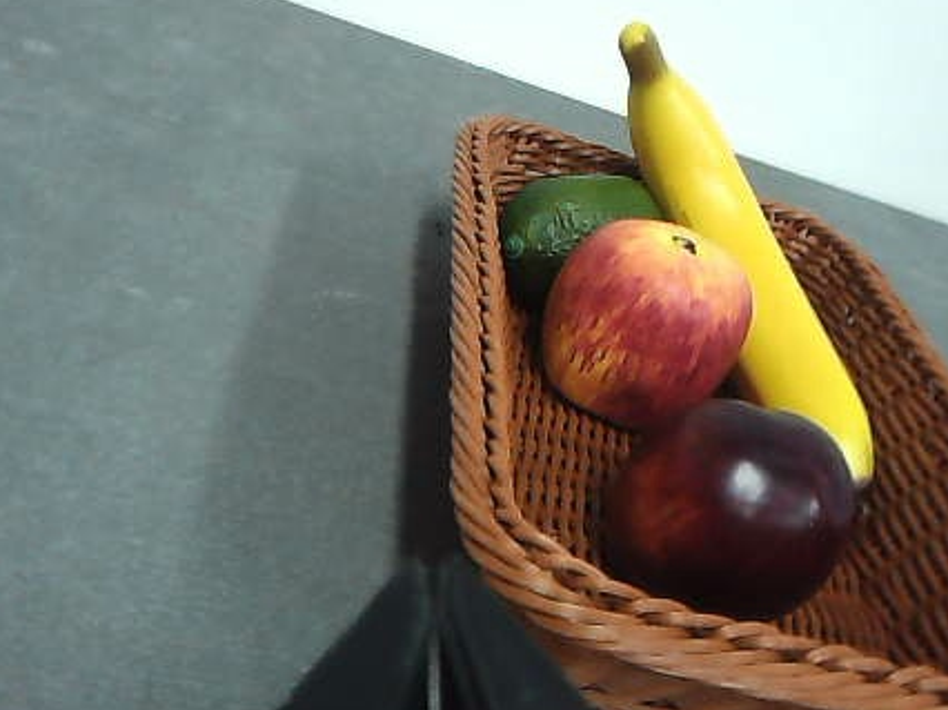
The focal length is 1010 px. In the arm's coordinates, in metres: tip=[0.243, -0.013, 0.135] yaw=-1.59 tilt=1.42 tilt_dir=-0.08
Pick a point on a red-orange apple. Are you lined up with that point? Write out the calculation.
Red-orange apple: pixel (644, 321)
Going straight down, the gripper lands: below the picture
Gap right in the picture ~ 0.088 m
Gap up in the picture ~ 0.201 m
Picture right, in the arm's axes = (cos(yaw), sin(yaw)) = (cos(-1.59), sin(-1.59)) = (-0.019, -1.000)
Picture up, in the arm's axes = (-sin(yaw), cos(yaw)) = (1.000, -0.019)
Move = gap right * picture right + gap up * picture up = 0.088 * (-0.019, -1.000) + 0.201 * (1.000, -0.019) = (0.199, -0.092) m
New position = tip + move = (0.243, -0.013) + (0.199, -0.092) = (0.442, -0.105) m
Distance to move = sqrt(0.199**2 + (-0.092)**2) = 0.219 m
Lined up (within 0.02 m)? 0.219 >= 0.02, so no
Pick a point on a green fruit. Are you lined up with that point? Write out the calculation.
Green fruit: pixel (564, 223)
Going straight down, the gripper lands: below the picture
Gap right in the picture ~ 0.069 m
Gap up in the picture ~ 0.270 m
Picture right, in the arm's axes = (cos(yaw), sin(yaw)) = (cos(-1.59), sin(-1.59)) = (-0.019, -1.000)
Picture up, in the arm's axes = (-sin(yaw), cos(yaw)) = (1.000, -0.019)
Move = gap right * picture right + gap up * picture up = 0.069 * (-0.019, -1.000) + 0.270 * (1.000, -0.019) = (0.269, -0.074) m
New position = tip + move = (0.243, -0.013) + (0.269, -0.074) = (0.512, -0.087) m
Distance to move = sqrt(0.269**2 + (-0.074)**2) = 0.279 m
Lined up (within 0.02 m)? 0.279 >= 0.02, so no
